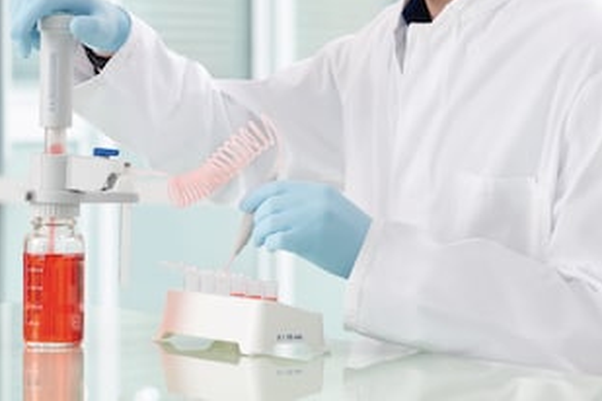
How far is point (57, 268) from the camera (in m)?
2.002
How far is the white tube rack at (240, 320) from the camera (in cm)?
199.4
